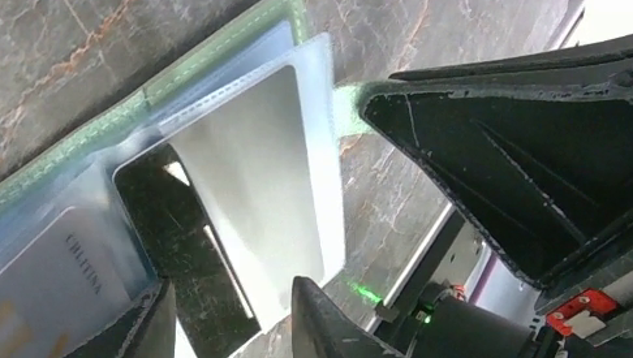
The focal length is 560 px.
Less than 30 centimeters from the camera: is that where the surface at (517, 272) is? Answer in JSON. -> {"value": true}
